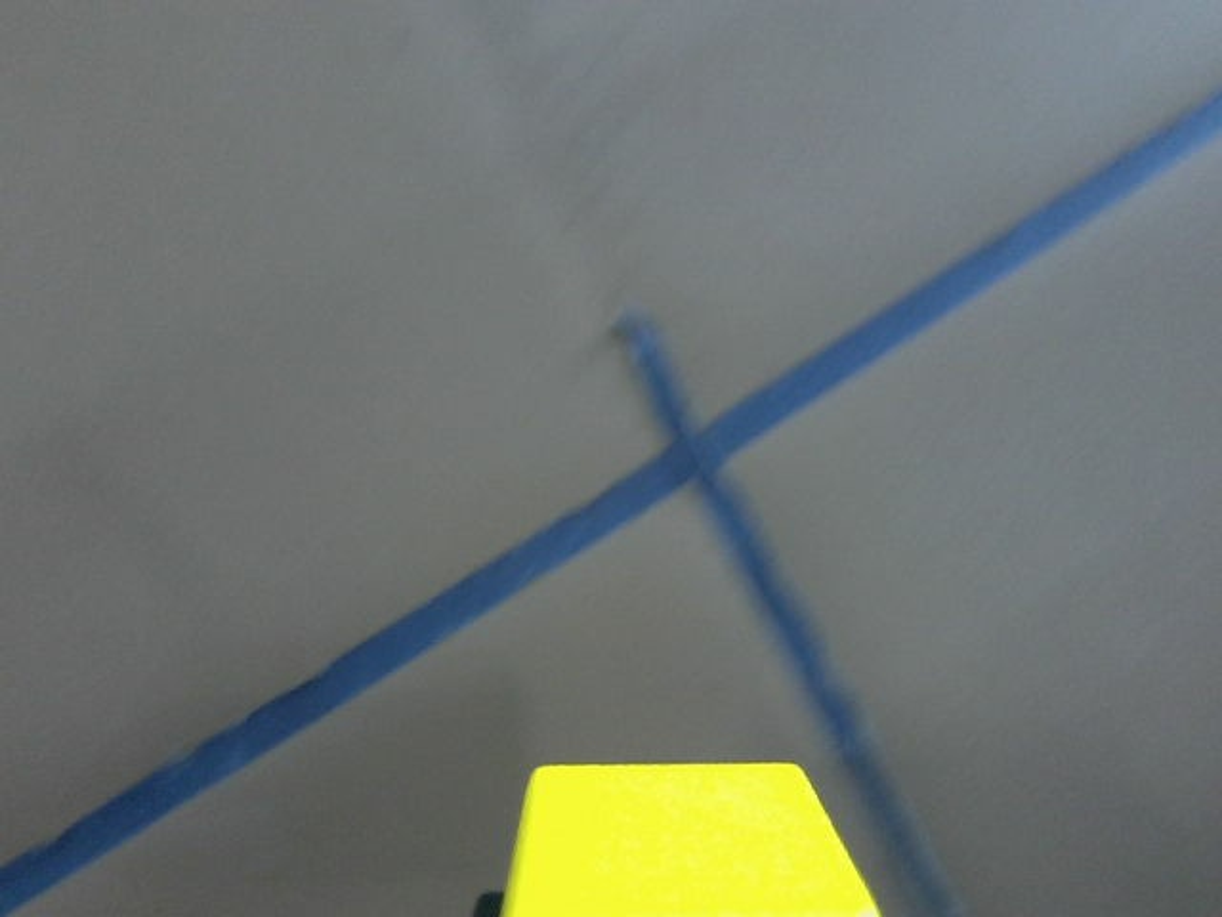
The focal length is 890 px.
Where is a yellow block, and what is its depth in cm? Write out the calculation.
Location: (617, 839)
Edges: (518, 840), (839, 840)
Size in the image = 839 - 518 = 321 px
True size ≈ 5.0 cm
Depth = focal length * true size / size in the image = 890 * 5.0 / 321 = 13.9 cm
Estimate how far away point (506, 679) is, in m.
0.210
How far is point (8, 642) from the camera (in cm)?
19.6
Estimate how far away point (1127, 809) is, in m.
0.226
